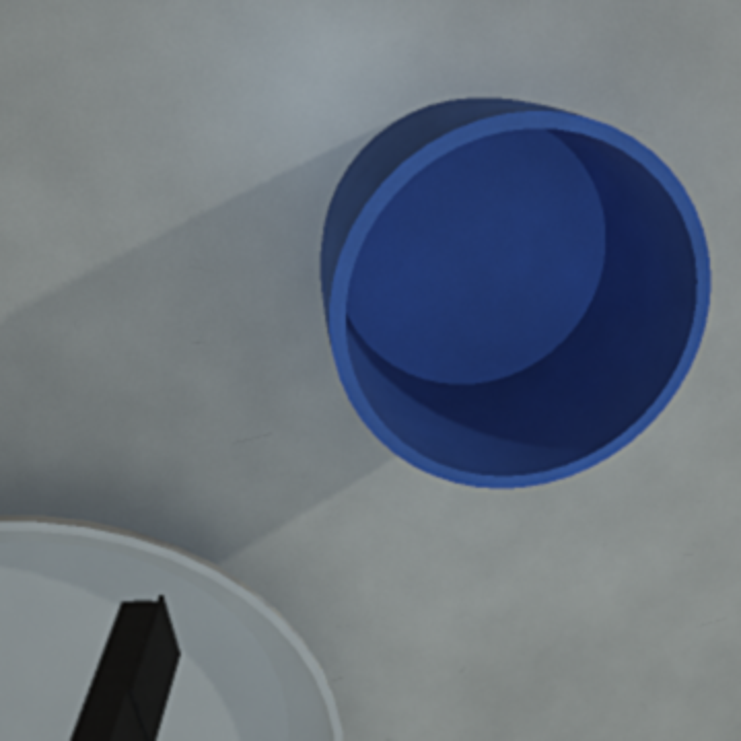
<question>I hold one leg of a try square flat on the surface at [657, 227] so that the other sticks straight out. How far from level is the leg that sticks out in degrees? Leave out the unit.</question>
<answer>1</answer>
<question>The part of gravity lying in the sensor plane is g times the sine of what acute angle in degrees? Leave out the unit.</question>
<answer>23</answer>
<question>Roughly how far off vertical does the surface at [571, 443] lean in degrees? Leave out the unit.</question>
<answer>0</answer>
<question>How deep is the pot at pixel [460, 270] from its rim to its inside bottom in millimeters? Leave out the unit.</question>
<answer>65</answer>
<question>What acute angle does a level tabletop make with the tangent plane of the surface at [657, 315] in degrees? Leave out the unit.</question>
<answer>89</answer>
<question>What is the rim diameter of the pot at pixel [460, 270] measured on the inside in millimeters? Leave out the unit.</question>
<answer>100</answer>
